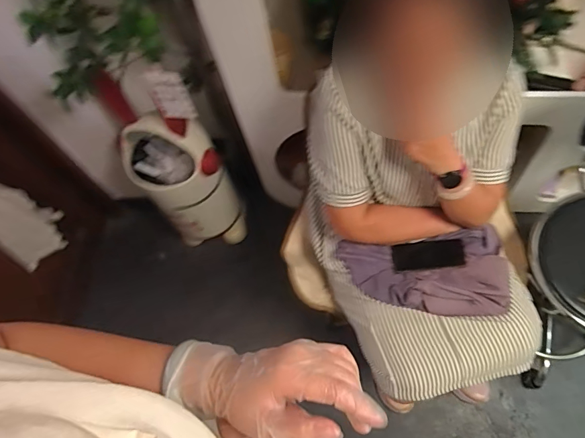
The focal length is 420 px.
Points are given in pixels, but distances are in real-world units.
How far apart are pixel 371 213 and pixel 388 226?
5.7cm

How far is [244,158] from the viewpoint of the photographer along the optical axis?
166.1 centimetres

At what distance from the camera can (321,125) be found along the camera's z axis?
83.5cm

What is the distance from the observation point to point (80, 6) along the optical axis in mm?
838

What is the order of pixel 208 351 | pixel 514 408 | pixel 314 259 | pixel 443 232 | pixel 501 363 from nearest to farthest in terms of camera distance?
pixel 208 351 < pixel 501 363 < pixel 443 232 < pixel 314 259 < pixel 514 408

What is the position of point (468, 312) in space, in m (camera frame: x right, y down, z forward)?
(0.380, 0.201, 0.851)

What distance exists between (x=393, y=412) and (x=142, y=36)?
47.03 inches

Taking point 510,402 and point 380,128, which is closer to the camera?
point 380,128

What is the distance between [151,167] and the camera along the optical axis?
1301 millimetres

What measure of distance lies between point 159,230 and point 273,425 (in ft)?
5.031

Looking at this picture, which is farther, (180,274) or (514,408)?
(180,274)

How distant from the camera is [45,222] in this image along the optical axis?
1.314m

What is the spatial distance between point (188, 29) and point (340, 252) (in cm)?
73.2

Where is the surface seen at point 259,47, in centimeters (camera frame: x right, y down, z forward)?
(-6.5, -37.1, 98.0)

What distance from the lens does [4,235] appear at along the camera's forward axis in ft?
4.024

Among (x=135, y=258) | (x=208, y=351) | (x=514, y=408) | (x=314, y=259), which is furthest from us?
(x=135, y=258)

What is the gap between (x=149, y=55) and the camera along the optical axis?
2.379 ft

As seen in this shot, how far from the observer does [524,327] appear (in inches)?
32.24

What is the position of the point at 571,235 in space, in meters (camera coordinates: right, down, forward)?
(0.684, 0.038, 0.954)

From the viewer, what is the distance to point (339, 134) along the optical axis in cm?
82.2

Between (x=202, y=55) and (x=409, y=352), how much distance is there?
101.3 centimetres

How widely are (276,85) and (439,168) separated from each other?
0.478 metres

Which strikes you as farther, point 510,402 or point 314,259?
point 510,402
